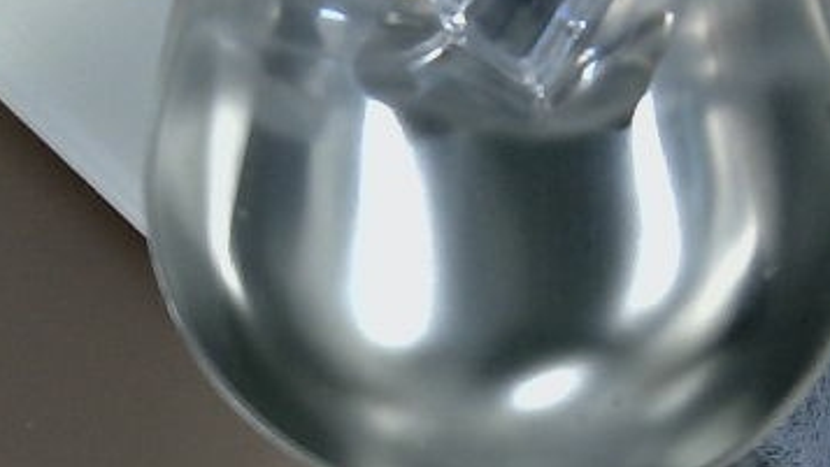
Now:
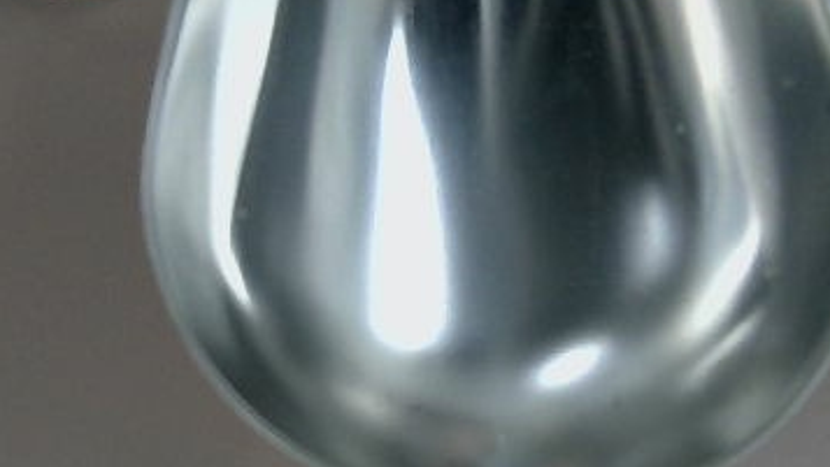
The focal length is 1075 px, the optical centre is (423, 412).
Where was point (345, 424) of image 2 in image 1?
moved
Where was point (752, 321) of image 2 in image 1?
moved
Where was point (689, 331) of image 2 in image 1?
moved
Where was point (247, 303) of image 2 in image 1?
moved
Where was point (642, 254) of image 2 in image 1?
moved
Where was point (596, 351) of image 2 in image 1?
moved
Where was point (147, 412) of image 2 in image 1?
out of view
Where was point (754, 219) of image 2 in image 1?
moved
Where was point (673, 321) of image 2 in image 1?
moved
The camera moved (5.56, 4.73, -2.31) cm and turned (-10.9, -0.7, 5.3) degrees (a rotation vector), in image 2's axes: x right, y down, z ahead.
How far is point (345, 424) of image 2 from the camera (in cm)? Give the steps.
In image 1: it moved, so can't triangulate
Depth ≈ 13.8 cm
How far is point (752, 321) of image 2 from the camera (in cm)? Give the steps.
In image 1: it moved, so can't triangulate
Depth ≈ 14.8 cm
